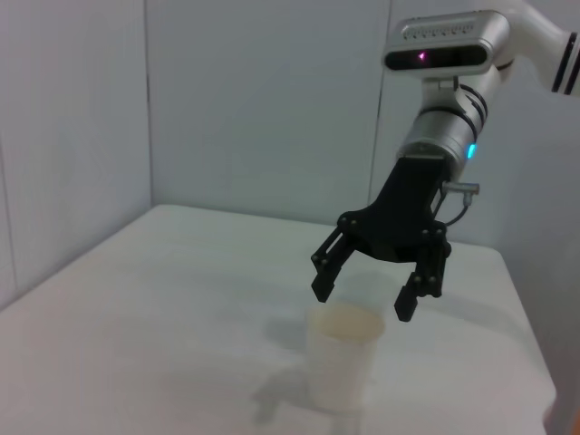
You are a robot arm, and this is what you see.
Judging by eye, the cup at [343, 355] is 45.8 cm from the camera.
Along the camera's viewing axis, the spot at [366, 400] is 51.1 cm out.
Between the spot at [478, 396] and the spot at [155, 113], the one closer to the camera is the spot at [478, 396].
Depth-wise, of the spot at [50, 317] and the spot at [89, 25], the nearer is the spot at [50, 317].
In this image, the depth of the spot at [135, 111] is roughly 84.7 cm.
The scene depth at the spot at [294, 29] is 81.3 cm.
The spot at [50, 317] and the cup at [343, 355] sit about 32.8 cm from each other.
